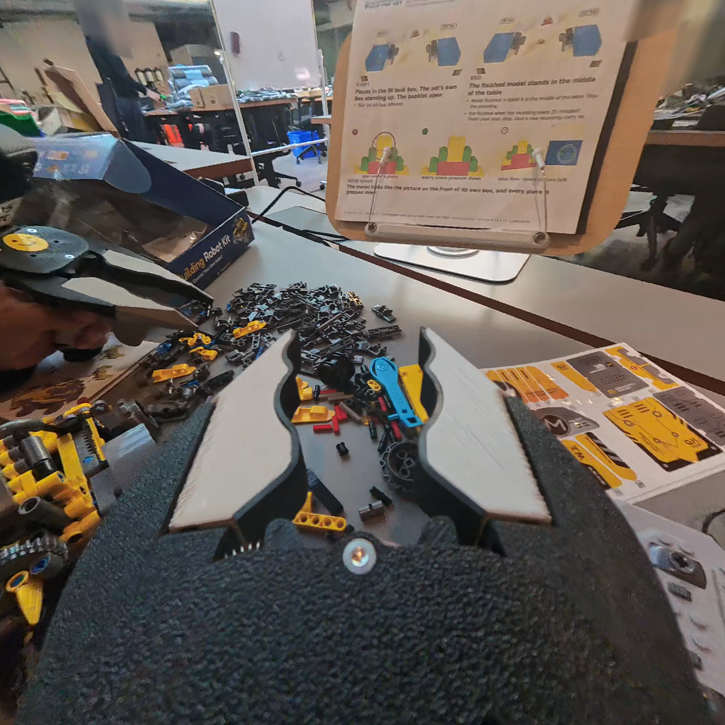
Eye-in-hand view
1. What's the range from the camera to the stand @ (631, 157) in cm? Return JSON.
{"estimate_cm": 30.8}
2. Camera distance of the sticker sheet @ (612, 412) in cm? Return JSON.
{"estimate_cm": 24.8}
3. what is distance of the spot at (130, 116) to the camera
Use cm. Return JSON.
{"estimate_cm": 350.2}
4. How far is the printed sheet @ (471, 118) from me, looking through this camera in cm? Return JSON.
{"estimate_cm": 33.9}
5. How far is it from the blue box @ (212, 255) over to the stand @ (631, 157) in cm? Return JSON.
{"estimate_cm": 52.1}
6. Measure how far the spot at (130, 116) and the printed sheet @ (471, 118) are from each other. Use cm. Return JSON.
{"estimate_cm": 493.2}
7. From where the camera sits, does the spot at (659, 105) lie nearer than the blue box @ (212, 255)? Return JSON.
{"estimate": false}
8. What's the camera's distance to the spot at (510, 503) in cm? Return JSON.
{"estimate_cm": 6.4}
